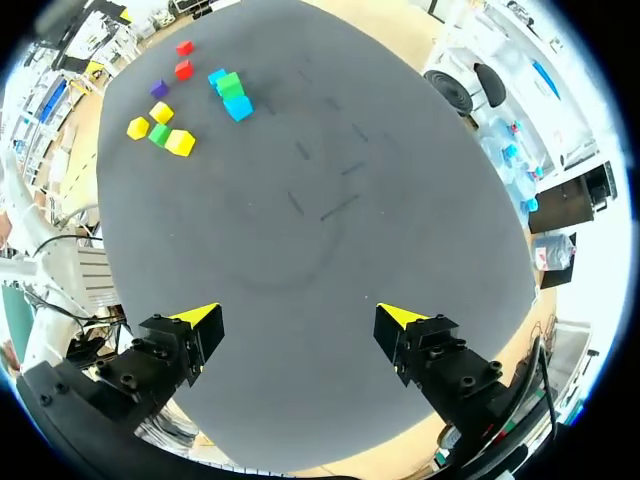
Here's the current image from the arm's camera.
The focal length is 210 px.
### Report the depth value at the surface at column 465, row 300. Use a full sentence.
From the lens, the surface at column 465, row 300 is about 22 cm away.

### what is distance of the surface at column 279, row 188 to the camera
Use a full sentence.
The camera sees the surface at column 279, row 188 at a depth of 25 cm.

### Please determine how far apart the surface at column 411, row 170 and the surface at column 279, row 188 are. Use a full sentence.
The estimated distance from the surface at column 279, row 188 to the surface at column 411, row 170 is 18 cm.

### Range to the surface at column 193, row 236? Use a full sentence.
Seen from the camera, the surface at column 193, row 236 lies at a depth of 25 cm.

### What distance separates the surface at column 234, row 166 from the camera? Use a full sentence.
The surface at column 234, row 166 has a depth from the camera of 26 cm.

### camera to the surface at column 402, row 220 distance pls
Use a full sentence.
The surface at column 402, row 220 has a depth from the camera of 24 cm.

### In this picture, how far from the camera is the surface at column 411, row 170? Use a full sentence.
From the viewpoint of this photo, the surface at column 411, row 170 is 25 cm away.

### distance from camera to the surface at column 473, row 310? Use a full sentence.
In this image, the depth of the surface at column 473, row 310 is roughly 22 cm.

